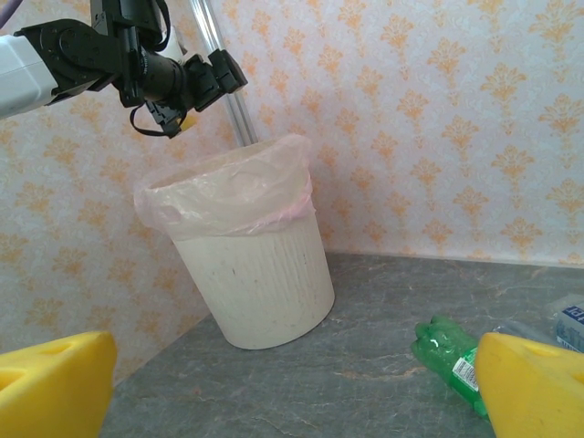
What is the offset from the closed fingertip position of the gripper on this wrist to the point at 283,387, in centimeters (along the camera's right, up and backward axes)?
(-1.7, -20.0, -39.4)

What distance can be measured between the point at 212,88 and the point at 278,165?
0.14 meters

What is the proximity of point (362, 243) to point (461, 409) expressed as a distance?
1.567 feet

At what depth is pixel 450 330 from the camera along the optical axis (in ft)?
1.32

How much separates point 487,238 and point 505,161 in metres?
0.14

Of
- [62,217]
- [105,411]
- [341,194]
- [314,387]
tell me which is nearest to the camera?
[105,411]

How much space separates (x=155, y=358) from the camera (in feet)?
2.15

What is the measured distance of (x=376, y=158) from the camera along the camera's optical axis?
28.35 inches

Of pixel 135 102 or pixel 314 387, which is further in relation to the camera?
pixel 314 387

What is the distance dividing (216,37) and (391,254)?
64.3 centimetres

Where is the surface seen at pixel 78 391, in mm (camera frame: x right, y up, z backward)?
(-48, -39, -78)

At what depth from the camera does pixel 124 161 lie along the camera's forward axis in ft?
2.32

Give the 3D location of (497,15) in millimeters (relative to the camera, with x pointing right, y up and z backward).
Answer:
(286, 285, -500)

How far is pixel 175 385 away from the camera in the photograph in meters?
0.56

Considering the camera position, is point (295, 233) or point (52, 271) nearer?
point (295, 233)

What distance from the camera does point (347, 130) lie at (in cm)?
73.8

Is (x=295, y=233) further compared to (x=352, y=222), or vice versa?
(x=352, y=222)

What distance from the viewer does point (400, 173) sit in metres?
0.70

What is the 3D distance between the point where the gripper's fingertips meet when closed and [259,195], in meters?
0.40

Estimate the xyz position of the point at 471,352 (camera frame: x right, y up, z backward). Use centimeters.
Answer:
(18.1, -14.1, -36.4)

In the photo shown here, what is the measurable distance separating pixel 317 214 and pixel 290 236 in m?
0.36

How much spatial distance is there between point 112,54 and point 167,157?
420mm

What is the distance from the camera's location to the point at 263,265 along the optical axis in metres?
0.53

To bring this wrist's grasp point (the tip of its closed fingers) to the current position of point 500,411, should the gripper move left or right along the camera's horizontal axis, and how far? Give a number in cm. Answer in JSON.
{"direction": "right", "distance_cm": 4.8}

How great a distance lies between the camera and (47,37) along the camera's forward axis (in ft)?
1.05

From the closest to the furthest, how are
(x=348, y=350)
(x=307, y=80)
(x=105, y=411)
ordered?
(x=105, y=411)
(x=348, y=350)
(x=307, y=80)

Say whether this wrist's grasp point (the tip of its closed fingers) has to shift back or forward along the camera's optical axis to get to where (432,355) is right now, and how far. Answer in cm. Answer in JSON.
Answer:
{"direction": "forward", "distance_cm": 30.3}
